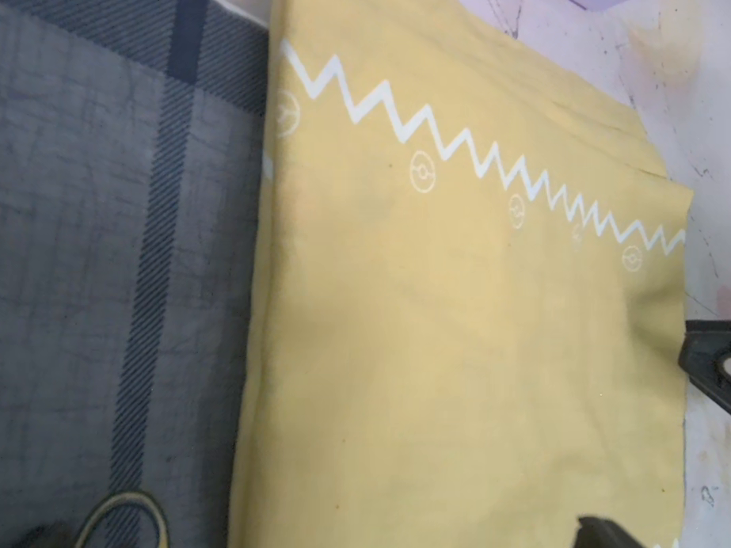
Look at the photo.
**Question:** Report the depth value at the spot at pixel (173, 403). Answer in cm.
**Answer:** 11.8 centimetres, roughly.

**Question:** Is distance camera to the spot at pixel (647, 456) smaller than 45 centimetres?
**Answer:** yes

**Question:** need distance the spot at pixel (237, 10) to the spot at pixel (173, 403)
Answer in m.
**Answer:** Estimated: 0.102 metres.

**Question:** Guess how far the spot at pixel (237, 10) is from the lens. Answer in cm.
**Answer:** Around 14.7 centimetres.

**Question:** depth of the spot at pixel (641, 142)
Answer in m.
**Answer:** That's 0.268 metres.

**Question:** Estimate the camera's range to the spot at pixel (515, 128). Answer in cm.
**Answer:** Somewhere near 18.5 centimetres.

